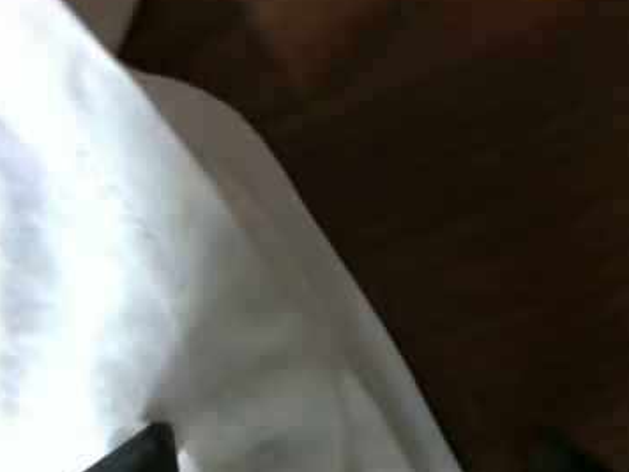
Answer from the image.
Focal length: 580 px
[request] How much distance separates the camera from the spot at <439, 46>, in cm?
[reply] Roughly 9.8 cm.
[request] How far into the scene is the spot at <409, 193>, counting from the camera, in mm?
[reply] Roughly 100 mm.
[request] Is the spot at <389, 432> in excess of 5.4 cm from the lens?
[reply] Yes.
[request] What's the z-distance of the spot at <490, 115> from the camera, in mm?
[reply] Roughly 95 mm.
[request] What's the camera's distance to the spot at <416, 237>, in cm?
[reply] Roughly 10.0 cm.
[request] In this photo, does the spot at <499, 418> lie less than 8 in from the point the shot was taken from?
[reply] Yes.
